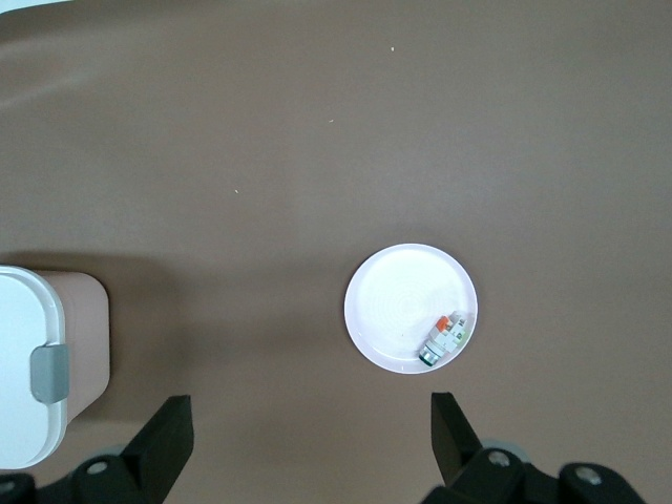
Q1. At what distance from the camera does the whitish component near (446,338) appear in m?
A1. 0.550

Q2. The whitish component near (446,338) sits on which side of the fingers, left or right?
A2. right

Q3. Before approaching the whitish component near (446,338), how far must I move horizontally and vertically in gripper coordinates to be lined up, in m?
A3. right: 0.161 and down: 0.100

